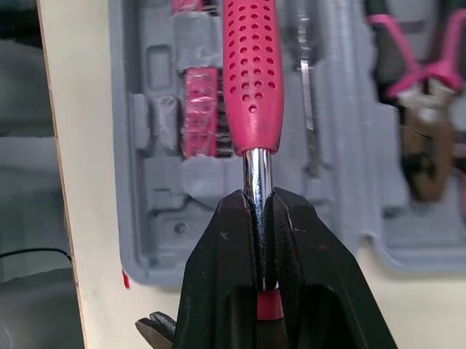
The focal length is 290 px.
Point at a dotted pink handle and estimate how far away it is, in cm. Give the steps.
Position in the image: (253, 74)
Endpoints: (224, 78), (282, 75)
Size in the image = √((282 − 224)² + (78 − 75)²) = 58 px
Actual size ≈ 2.2 cm
Depth = focal length × actual size ÷ size in the image = 290 × 2.2 ÷ 58 = 11.0 cm
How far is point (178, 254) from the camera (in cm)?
14.8
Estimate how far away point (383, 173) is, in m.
0.139
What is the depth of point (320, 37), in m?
0.142
